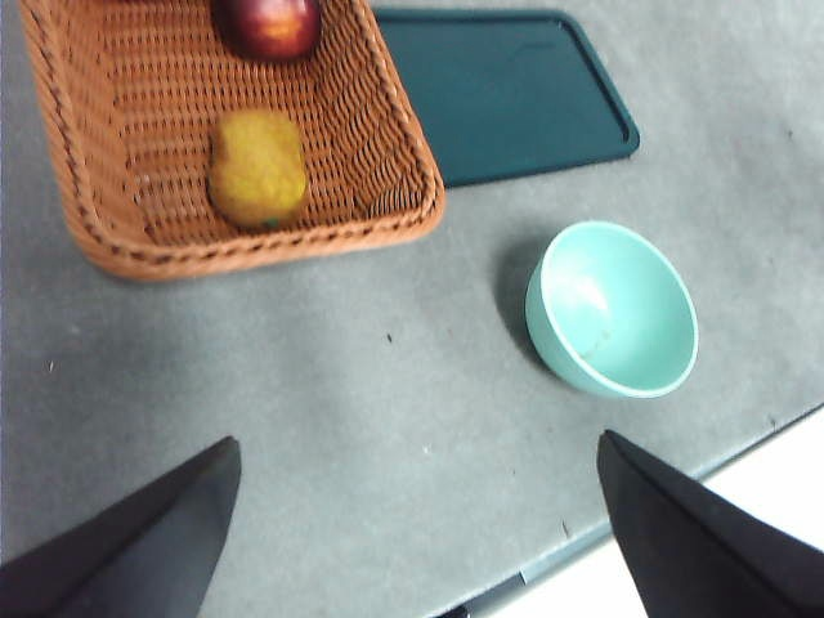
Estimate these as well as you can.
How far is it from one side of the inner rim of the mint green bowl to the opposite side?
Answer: around 11.4 cm
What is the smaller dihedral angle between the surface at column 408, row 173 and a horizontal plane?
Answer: around 66°
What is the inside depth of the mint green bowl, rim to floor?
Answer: around 5.4 cm
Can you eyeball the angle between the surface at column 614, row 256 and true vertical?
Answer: around 11°
